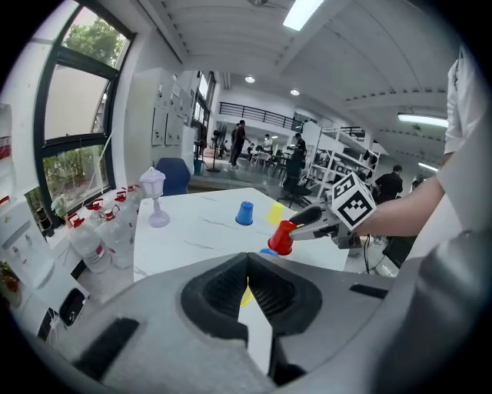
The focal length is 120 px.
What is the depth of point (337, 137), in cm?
184.4
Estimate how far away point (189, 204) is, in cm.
50.3
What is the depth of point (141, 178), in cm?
26.3
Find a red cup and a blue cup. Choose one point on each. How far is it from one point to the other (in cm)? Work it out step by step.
Red cup: at (280, 242), depth ≈ 28.4 cm
Blue cup: at (244, 215), depth ≈ 43.6 cm
Offset across the image ≈ 10.6 cm
Depth offset = 43.6 − 28.4 = 15.2 cm
Straight-line distance = √(offset across the image² + depth offset²) = √(10.6² + 15.2²) = 18.5 cm
